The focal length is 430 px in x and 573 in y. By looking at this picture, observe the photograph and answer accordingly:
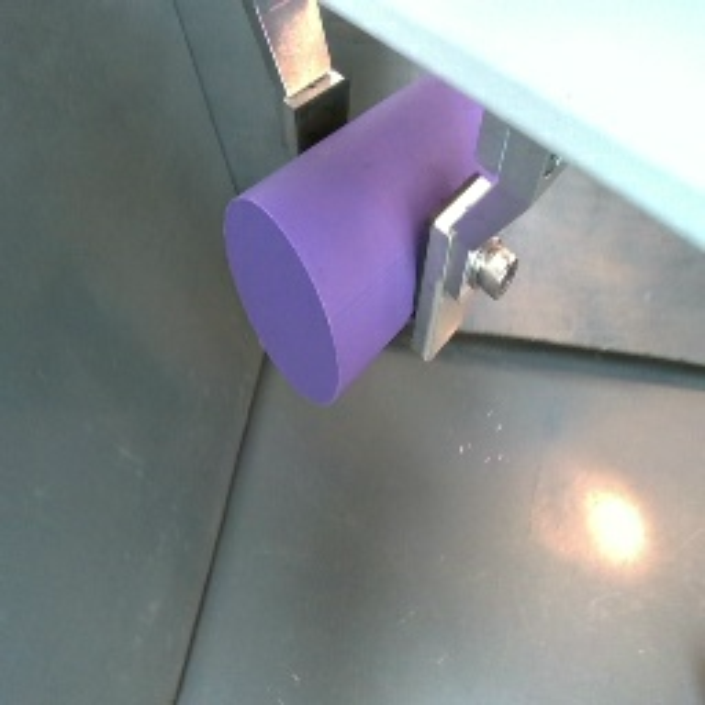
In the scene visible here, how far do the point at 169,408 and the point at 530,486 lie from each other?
172 mm

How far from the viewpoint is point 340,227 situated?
12.4cm

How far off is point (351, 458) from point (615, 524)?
0.421 feet

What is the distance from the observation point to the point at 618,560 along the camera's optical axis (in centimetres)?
19.5

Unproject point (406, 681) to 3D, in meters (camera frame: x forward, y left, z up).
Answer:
(0.170, -0.025, -0.097)

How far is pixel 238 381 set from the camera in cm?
22.0

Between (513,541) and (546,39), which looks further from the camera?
(513,541)

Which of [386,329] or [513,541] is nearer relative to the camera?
[386,329]

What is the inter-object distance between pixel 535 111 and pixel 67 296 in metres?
0.167

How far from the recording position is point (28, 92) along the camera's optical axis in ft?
0.555

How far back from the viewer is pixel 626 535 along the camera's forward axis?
0.659 feet

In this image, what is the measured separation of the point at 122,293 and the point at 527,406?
20.5 cm

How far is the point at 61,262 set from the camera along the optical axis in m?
0.164

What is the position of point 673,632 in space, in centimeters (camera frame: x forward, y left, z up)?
(18.1, -13.9, -8.8)

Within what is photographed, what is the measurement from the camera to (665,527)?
0.203 m

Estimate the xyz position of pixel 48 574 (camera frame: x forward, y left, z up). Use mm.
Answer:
(138, 95, -53)

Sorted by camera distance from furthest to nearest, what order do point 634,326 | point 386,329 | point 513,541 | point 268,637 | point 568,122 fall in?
point 634,326
point 513,541
point 268,637
point 386,329
point 568,122

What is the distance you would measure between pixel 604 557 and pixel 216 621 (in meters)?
0.174

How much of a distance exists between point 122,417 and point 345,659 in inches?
4.52

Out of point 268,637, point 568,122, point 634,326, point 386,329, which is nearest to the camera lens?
point 568,122

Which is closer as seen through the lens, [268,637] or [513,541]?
[268,637]

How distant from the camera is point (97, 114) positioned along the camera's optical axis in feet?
0.629

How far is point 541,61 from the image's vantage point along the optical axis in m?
0.060
